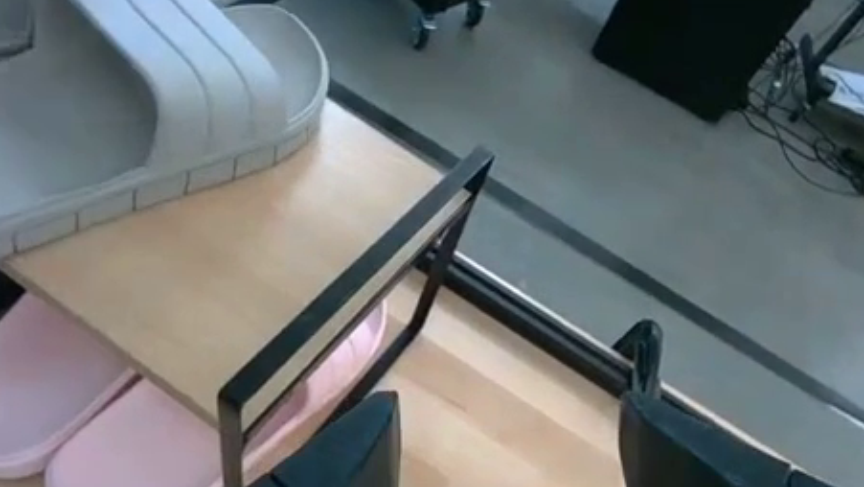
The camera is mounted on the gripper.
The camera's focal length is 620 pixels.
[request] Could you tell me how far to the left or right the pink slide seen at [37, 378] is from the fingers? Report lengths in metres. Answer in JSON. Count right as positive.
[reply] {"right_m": -0.262}
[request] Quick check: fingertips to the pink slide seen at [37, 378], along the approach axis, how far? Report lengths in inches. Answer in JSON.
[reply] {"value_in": 8.9}
